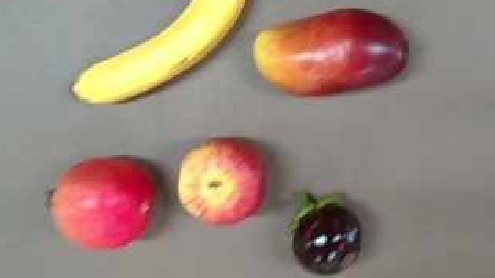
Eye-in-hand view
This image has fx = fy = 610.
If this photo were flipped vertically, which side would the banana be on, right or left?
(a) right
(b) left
b
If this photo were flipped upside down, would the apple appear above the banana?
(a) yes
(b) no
a
